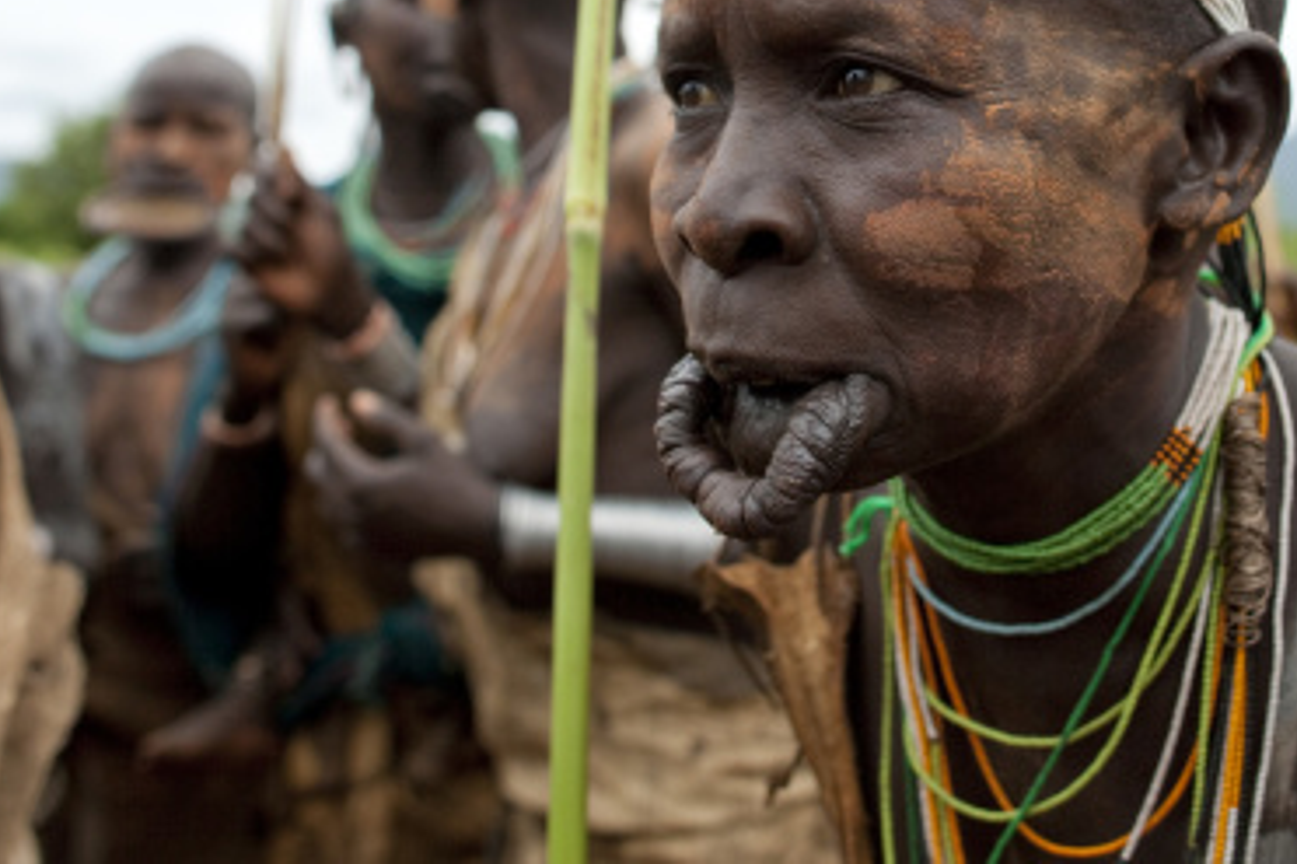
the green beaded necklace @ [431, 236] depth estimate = 2.0 m
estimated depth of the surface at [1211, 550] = 1.1 m
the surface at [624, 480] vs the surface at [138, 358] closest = the surface at [624, 480]
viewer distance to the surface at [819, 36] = 1.0 m
